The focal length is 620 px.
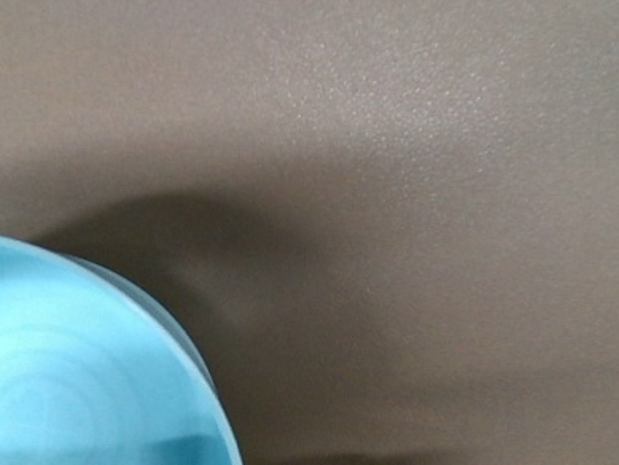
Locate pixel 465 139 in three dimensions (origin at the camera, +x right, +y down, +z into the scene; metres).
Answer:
(0.038, -0.022, 0.156)

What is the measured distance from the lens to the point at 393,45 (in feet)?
0.503

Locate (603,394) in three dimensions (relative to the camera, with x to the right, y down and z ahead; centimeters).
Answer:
(7.7, 4.3, 16.3)

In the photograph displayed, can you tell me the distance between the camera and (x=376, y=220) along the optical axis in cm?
15.7

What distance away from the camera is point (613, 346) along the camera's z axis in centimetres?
16.1

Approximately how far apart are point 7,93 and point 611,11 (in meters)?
0.147

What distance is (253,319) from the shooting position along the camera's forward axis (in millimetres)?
161

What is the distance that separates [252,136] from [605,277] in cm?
9.6

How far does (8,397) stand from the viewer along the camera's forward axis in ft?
0.524

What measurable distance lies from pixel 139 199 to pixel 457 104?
8.2 centimetres

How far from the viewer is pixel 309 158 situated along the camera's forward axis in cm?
15.5

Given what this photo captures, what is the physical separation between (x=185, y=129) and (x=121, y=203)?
2.5cm

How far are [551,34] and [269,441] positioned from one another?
125 mm

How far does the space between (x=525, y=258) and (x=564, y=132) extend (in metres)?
0.032

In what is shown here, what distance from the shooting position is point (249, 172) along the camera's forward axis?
0.156 metres

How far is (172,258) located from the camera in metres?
0.159

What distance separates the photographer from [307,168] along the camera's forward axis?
15.6 centimetres

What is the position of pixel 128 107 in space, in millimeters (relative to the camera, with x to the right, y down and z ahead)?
(-45, -31, 153)
